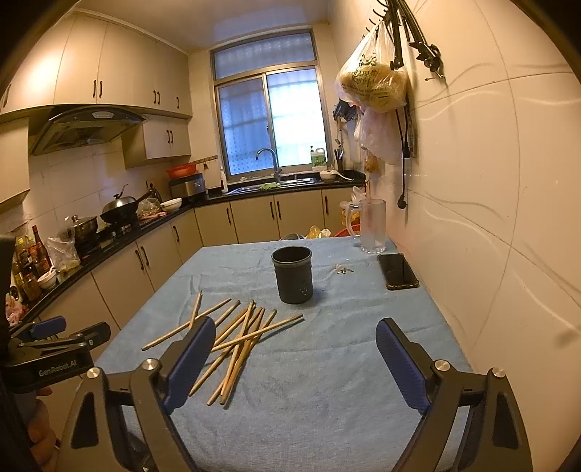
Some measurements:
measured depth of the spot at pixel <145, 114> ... 125.2 centimetres
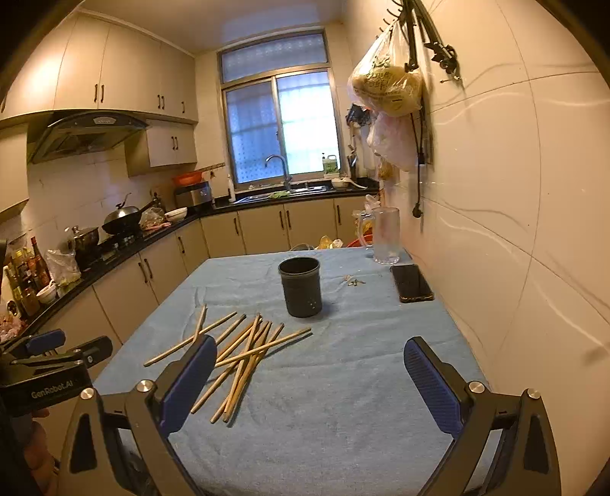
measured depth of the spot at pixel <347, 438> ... 22.0 centimetres
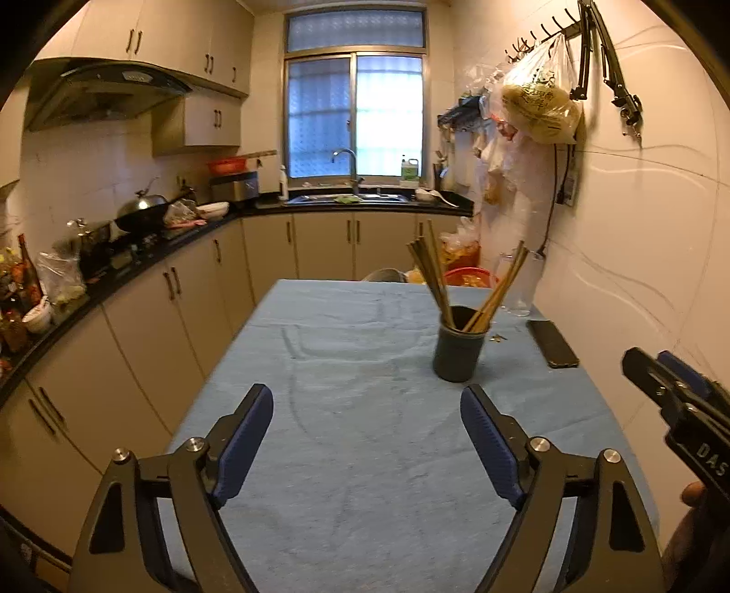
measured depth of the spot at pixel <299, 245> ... 163.4 centimetres
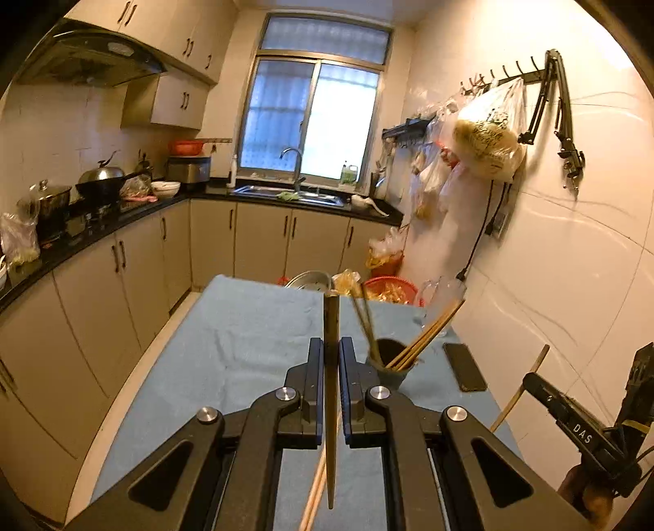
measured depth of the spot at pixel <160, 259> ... 120.8 centimetres
